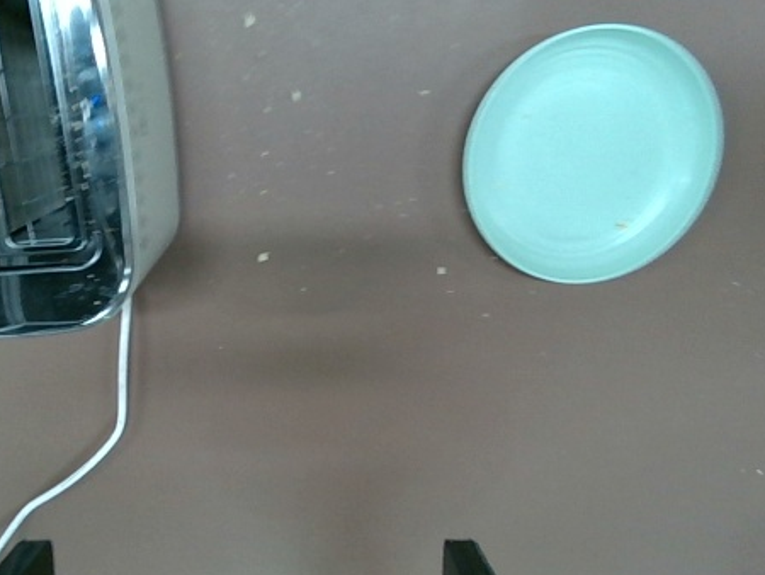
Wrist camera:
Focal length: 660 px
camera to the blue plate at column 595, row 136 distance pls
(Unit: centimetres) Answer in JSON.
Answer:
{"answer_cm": 52.1}
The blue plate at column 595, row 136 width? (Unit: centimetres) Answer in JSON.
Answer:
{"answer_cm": 20.1}
